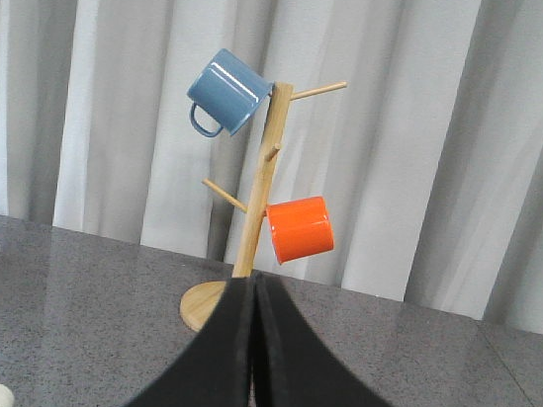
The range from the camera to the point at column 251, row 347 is eighty-nine millimetres.
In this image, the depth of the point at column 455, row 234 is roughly seven hundred fifteen millimetres.
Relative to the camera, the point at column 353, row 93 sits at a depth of six hundred eighty-one millimetres.
